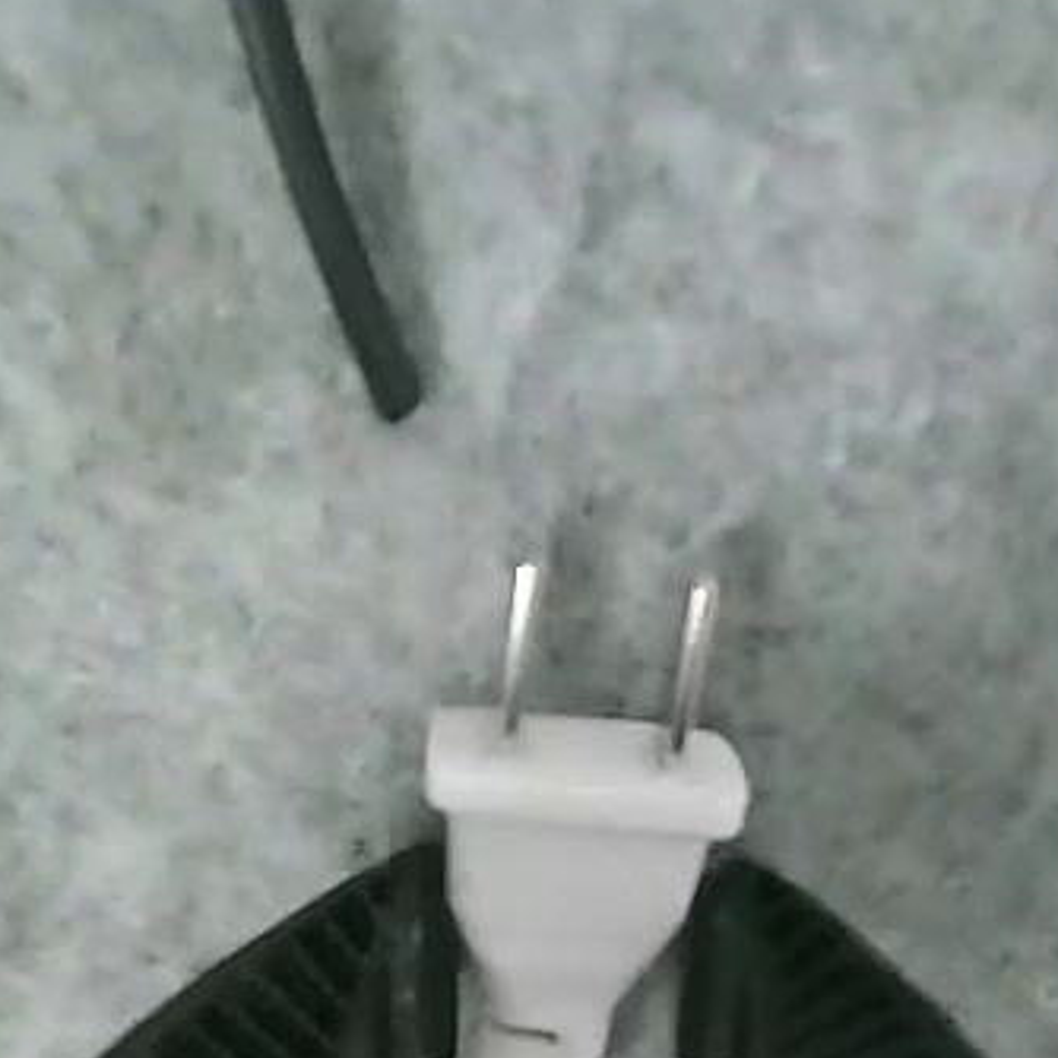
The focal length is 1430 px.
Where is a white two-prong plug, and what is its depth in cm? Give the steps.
Pixel: (587, 818)
Edge pixels: (447, 882), (707, 846)
Span in pixels = sqrt((707 - 447)^2 + (882 - 846)^2) = 262 px
Actual span: about 2.2 cm
Depth = focal length * actual span / span in pixels = 1430 * 2.2 / 262 = 12.0 cm
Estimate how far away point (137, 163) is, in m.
0.117
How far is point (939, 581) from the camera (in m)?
0.134
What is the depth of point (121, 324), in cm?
12.0
